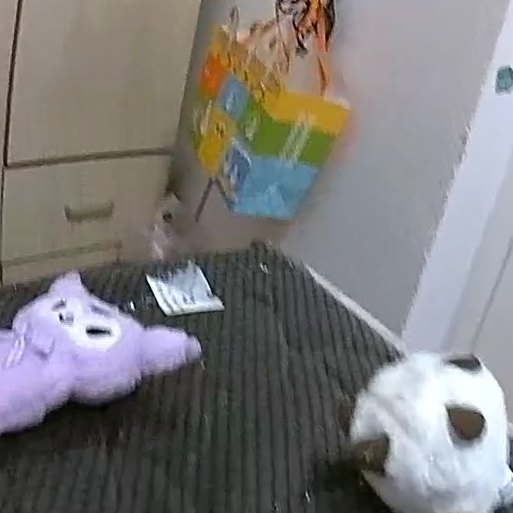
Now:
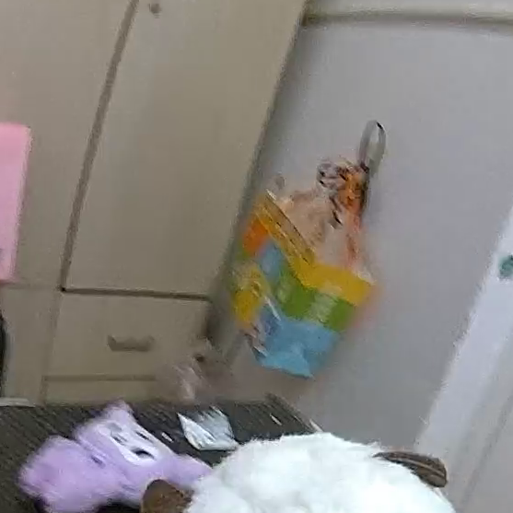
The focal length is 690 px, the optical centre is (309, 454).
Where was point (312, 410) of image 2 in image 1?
[298, 251]
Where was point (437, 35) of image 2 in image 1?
out of view
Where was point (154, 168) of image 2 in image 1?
[90, 20]
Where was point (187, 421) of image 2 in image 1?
[157, 283]
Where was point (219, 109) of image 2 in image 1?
out of view
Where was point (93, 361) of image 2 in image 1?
[50, 237]
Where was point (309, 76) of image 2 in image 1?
out of view
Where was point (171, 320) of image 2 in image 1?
[131, 181]
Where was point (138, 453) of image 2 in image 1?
[92, 333]
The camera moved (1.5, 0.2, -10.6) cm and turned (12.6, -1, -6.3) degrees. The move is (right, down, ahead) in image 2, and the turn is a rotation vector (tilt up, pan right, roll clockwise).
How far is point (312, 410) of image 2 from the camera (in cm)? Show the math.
Match in image 1: (298, 251)
Lens distortion: too large to triangulate
Depth by eye ~ 118.0 cm
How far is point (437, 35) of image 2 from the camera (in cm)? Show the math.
Match in image 1: out of view, so can't triangulate
Depth by eye ~ 92.8 cm
